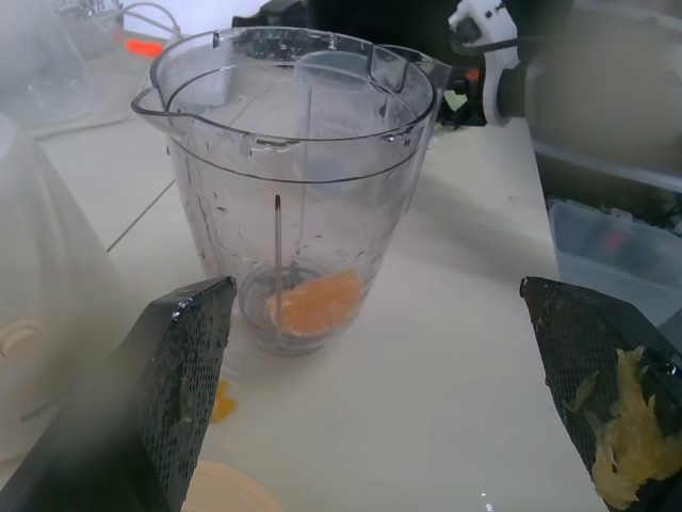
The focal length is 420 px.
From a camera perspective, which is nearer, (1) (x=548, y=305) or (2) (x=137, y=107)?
(1) (x=548, y=305)

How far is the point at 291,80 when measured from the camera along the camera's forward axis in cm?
24.1

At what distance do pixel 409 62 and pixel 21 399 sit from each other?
26.0 cm

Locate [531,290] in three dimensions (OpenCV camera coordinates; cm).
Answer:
(4.4, 0.7, 9.5)

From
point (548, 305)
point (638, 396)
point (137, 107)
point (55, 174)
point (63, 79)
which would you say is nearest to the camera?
point (638, 396)

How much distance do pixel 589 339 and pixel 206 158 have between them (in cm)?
14.2

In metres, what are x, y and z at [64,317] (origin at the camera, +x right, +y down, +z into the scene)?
(-0.137, 0.030, 0.211)

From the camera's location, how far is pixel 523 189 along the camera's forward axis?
485 millimetres

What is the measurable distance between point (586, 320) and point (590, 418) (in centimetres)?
1.7

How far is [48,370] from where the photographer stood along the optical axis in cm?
21.4

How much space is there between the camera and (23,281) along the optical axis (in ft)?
0.614

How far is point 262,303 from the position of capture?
0.234 m

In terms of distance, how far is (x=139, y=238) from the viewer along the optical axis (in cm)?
35.3

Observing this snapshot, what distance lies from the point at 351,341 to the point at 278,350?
54mm

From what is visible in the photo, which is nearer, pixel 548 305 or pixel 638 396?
pixel 638 396

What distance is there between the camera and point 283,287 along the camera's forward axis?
8.81 inches

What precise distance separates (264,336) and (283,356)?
0.103ft

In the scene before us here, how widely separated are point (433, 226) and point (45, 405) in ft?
1.078

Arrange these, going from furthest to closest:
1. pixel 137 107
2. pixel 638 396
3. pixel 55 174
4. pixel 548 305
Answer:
pixel 55 174, pixel 137 107, pixel 548 305, pixel 638 396

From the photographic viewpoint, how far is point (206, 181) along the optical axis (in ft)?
0.572

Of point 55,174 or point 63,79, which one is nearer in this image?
point 55,174

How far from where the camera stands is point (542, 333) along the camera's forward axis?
0.296 ft

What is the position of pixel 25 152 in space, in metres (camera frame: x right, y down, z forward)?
(-0.143, -0.049, 0.192)
